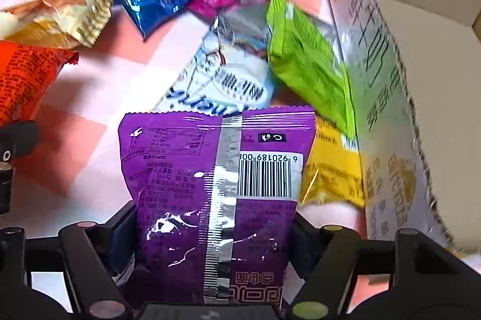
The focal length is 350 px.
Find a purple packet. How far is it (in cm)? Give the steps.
Pixel: (212, 186)
Endpoints: (138, 211), (295, 205)
Apparent size = √((295 − 138)² + (211 − 205)²) = 157 px
True size ≈ 5.6 cm
Depth = focal length × true size / apparent size = 350 × 5.6 / 157 = 12.5 cm
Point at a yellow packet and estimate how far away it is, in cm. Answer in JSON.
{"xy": [333, 176], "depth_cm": 18.0}
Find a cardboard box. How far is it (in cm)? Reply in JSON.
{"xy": [474, 155], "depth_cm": 20.1}
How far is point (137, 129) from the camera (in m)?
0.142
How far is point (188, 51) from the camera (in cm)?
25.2
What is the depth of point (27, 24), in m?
0.210
